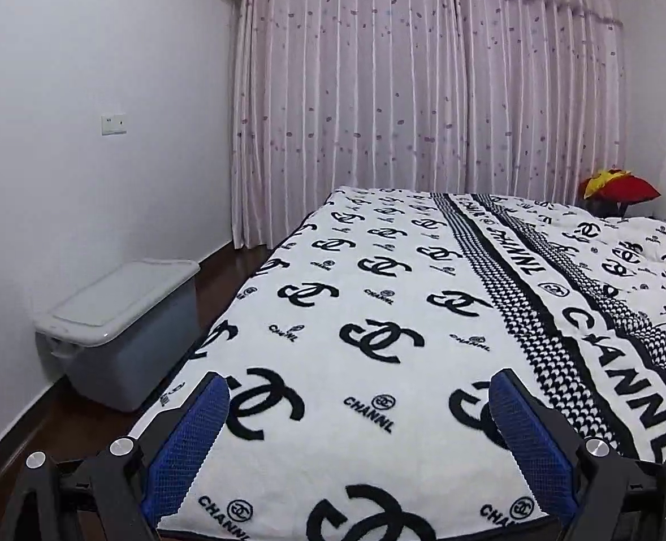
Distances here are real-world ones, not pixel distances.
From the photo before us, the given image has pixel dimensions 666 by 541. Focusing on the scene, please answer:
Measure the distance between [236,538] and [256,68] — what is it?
2680mm

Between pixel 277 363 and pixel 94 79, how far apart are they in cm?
147.7

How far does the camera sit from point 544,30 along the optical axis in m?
1.748

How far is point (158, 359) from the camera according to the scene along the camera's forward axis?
1160mm

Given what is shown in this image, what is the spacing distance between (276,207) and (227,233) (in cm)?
42.3

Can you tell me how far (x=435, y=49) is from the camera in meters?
2.000

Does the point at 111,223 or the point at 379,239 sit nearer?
the point at 379,239

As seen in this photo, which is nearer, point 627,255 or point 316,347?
point 316,347

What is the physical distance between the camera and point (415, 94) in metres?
2.153

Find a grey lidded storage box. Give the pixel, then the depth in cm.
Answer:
(121, 329), 92.9 cm

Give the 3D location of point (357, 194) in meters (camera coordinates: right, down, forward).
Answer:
(0.109, -0.352, 1.590)

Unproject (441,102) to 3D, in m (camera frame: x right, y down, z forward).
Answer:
(0.721, -1.169, 2.118)

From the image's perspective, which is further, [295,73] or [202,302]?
[295,73]

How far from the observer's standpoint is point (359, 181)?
96.56 inches

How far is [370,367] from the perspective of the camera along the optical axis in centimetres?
42.1

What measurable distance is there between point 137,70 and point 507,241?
178.0cm

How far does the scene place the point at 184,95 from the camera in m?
1.761

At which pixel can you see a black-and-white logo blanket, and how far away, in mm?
[415,346], 458 mm

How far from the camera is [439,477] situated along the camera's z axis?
27.6 cm
